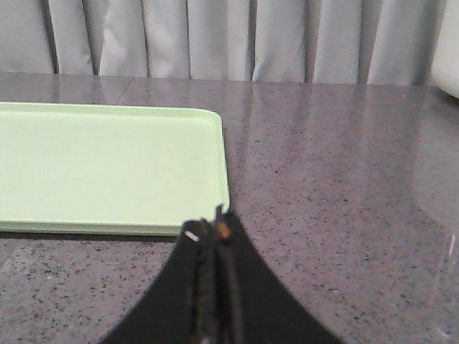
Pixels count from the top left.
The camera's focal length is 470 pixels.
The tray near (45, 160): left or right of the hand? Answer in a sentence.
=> To bring the tool in line with the tray near (45, 160), nudge it left.
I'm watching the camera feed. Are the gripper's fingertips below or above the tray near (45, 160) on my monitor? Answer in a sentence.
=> In the shot, the gripper's fingertips are below the tray near (45, 160).
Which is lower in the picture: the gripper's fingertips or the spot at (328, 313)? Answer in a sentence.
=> In the picture, the spot at (328, 313) appears lower than the gripper's fingertips.
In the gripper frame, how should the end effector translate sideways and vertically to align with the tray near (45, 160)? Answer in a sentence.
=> The in-plane displacement from the gripper axis to the tray near (45, 160) amounts to 14.9 cm left and 10.9 cm down.
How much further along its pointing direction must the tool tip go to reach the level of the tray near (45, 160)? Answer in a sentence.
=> Depth-wise, along the approach, the tray near (45, 160) lies in front of the fingers by 29.1 cm.
